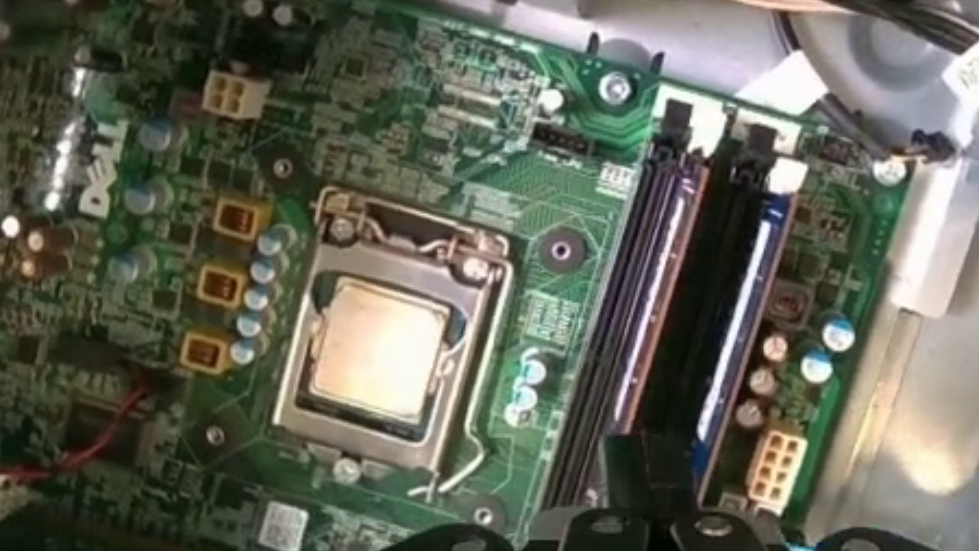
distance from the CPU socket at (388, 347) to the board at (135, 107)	9.1 cm
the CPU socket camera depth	22.1 cm
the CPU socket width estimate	5.1 cm
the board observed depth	22.2 cm
